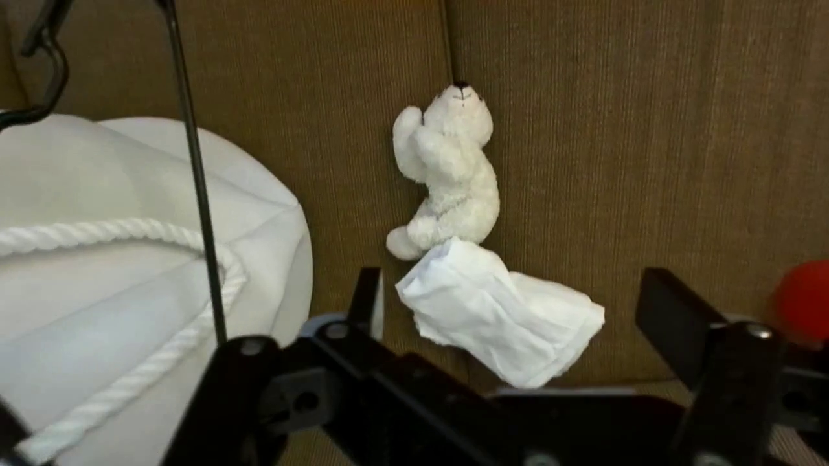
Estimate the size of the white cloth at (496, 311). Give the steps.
True size: about 19.4 cm
Endpoints: (414, 266), (578, 356)
Apparent size = sqrt((578 - 414)^2 + (356 - 266)^2) = 187 px
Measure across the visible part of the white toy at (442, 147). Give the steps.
True size: about 14.9 cm
Endpoints: (442, 92), (442, 243)
Apparent size = 243 - 92 = 151 px
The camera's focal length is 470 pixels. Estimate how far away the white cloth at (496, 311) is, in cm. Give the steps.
Depth = focal length * true size / apparent size = 470 * 19.4 / 187 = 48.8 cm
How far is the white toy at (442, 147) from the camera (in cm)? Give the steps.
Depth = focal length * true size / apparent size = 470 * 14.9 / 151 = 46.4 cm
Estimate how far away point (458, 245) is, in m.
0.474
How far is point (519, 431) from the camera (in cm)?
7.4
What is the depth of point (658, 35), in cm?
44.2
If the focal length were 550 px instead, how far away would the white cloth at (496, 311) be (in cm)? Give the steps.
Depth = focal length * true size / apparent size = 550 * 19.4 / 187 = 57.1 cm
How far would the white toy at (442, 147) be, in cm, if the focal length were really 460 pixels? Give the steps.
Depth = focal length * true size / apparent size = 460 * 14.9 / 151 = 45.4 cm
